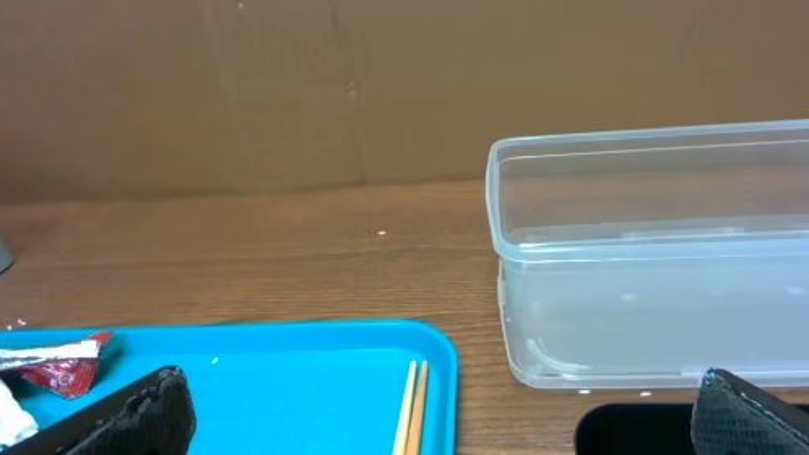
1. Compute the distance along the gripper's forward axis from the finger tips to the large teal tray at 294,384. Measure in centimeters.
roughly 20.2 cm
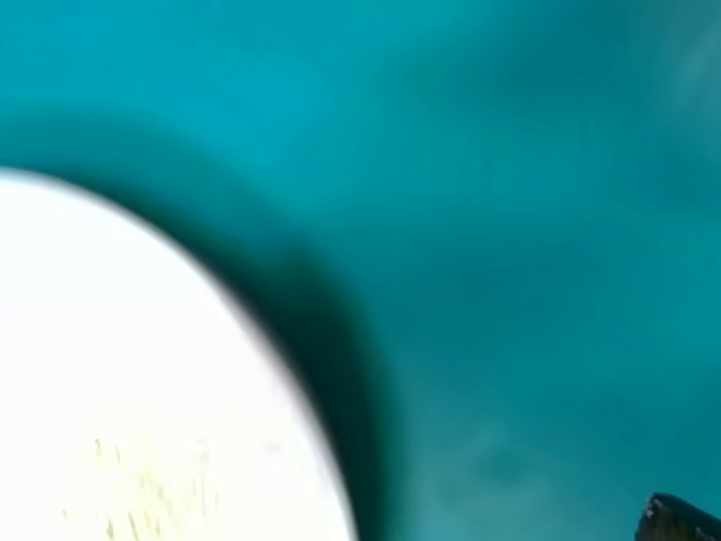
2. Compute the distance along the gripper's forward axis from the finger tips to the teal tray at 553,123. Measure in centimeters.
roughly 7.3 cm
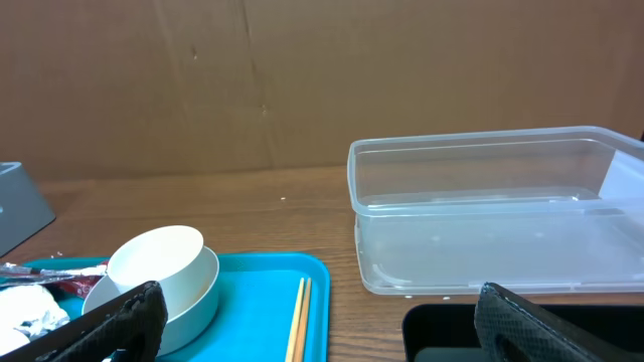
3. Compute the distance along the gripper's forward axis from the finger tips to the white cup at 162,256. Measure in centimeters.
roughly 16.0 cm
